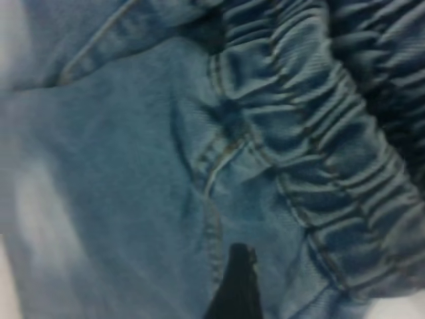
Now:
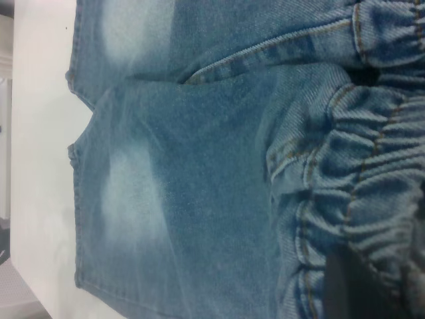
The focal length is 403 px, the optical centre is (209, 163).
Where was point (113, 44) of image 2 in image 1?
out of view
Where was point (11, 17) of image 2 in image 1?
out of view
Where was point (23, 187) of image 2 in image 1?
out of view
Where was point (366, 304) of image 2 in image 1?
on the gripper
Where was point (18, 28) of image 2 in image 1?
out of view
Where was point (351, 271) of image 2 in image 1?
on the gripper
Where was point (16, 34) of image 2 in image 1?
out of view
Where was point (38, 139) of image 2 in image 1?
out of view
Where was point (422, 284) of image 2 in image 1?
on the gripper
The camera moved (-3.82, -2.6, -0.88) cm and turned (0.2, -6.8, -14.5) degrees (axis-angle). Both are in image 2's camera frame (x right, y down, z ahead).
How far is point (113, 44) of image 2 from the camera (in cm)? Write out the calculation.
In image 1: out of view, so can't triangulate
Depth ≈ 41.2 cm
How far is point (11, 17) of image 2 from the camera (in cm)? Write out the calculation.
In image 1: out of view, so can't triangulate
Depth ≈ 94.0 cm
